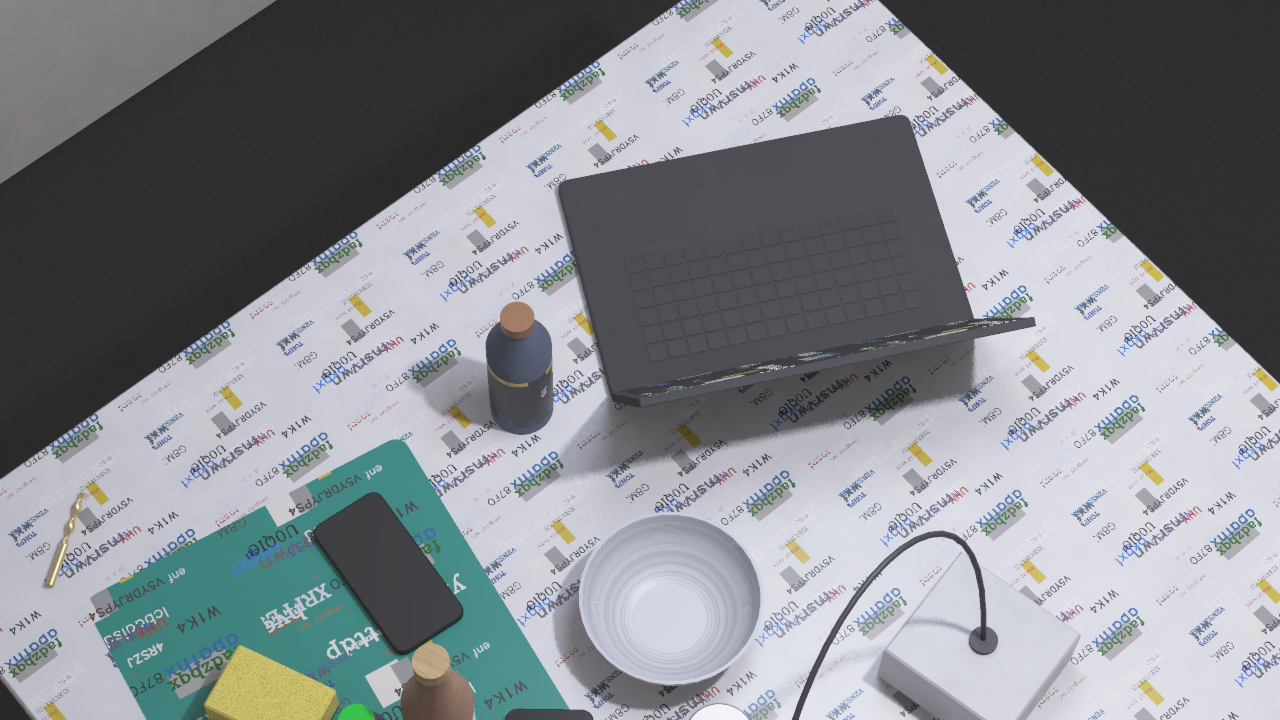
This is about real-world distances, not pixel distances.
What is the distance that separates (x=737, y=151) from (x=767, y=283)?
14.7cm

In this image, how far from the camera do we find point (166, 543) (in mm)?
2510

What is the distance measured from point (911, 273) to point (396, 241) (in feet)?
1.608

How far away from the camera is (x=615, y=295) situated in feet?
8.583

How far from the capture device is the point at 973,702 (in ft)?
7.823

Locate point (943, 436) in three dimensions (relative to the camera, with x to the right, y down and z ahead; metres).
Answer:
(0.280, 0.071, 2.569)

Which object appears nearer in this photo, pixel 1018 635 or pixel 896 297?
pixel 1018 635

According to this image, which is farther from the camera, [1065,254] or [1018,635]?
[1065,254]

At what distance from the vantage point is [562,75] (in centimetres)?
376.4

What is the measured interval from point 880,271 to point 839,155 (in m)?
0.132

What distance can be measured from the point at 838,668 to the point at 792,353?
1.011 feet

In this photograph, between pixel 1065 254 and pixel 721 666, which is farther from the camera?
pixel 1065 254

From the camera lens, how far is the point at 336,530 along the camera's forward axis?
2.509 meters

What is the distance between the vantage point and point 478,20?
380.2 cm

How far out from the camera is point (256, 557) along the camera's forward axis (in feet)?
8.217

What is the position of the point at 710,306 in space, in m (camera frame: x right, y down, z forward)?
(0.066, -0.050, 2.611)

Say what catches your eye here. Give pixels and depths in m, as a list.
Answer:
- bottle (520,371): 2.449 m

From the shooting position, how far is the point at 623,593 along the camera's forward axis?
97.87 inches
